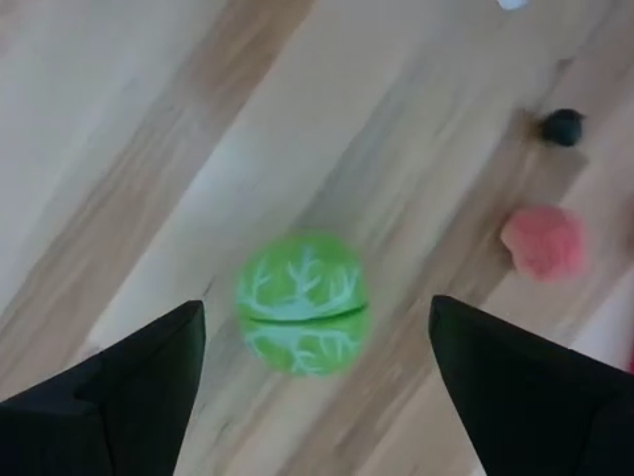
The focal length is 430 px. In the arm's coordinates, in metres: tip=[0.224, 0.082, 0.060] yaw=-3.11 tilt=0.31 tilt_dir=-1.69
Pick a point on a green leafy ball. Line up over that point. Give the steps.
Green leafy ball: at (301, 321)
Going straight down, the gripper lands at: (301, 294)
Offset right in the picture ~ 0.000 m
Offset up in the picture ~ -0.010 m
Picture right, in the arm's axes = (cos(yaw), sin(yaw)) = (cos(-3.11), sin(-3.11)) = (-1.000, -0.032)
Picture up, in the arm's axes = (-sin(yaw), cos(yaw)) = (0.032, -1.000)
Move = offset right * picture right + offset up * picture up = 0.000 * (-1.000, -0.032) + (-0.010) * (0.032, -1.000) = (0.000, 0.010) m
Goal = tip + move = (0.224, 0.082) + (0.000, 0.010) = (0.224, 0.092) m
Distance to move = sqrt(0.000**2 + 0.010**2) = 0.010 m
Already lined up (within 0.02 m)? 0.010 < 0.02, so yes
